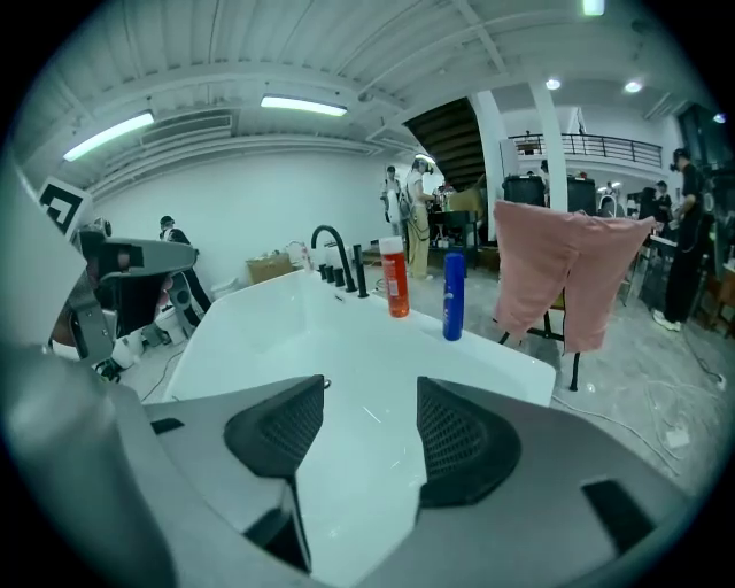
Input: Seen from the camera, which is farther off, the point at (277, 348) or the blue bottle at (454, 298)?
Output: the point at (277, 348)
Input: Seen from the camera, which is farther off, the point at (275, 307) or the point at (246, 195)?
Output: the point at (246, 195)
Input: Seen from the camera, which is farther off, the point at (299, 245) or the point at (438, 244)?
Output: the point at (299, 245)
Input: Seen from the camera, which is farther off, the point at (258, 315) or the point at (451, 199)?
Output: the point at (451, 199)
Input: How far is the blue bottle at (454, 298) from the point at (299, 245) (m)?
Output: 3.18 metres
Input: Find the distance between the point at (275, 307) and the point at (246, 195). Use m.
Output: 2.52 metres
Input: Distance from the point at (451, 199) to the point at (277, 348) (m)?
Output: 2.83 metres
